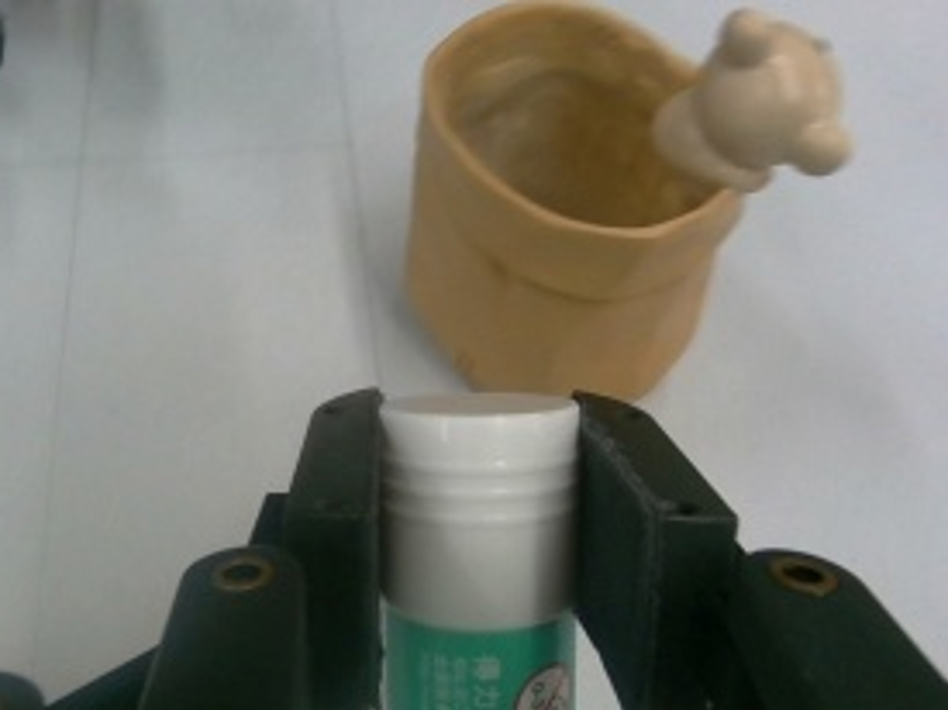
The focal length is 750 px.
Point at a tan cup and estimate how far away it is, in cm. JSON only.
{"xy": [563, 232], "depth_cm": 15.0}
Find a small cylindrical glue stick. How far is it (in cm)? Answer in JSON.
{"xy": [477, 467], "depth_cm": 8.4}
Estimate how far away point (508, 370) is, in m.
0.19
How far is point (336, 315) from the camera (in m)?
0.23
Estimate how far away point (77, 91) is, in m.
0.27
